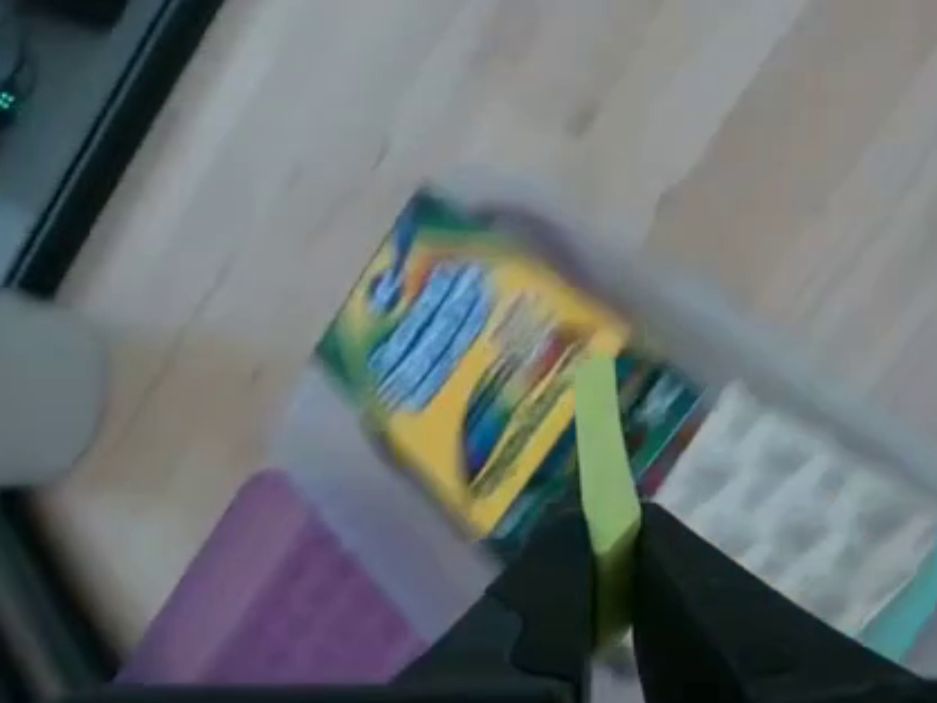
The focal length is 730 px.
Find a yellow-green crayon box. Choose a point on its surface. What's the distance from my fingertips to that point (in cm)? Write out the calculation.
Where the fingertips would meet: pixel (612, 538), depth ≈ 11.0 cm
Yellow-green crayon box: pixel (461, 333), depth ≈ 22.8 cm
Ahead = object depth − fingertip depth = 22.8 − 11.0 = 11.8 cm
Right of the fingertips ≈ -3.6 cm
Down from the fingertips ≈ -4.3 cm
Straight-line distance = √(ahead² + right² + down²) = √(11.8² + (-3.6)² + (-4.3)²) = 13.1 cm
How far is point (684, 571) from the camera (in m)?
0.08
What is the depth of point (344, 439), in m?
0.24
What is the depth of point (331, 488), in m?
0.25
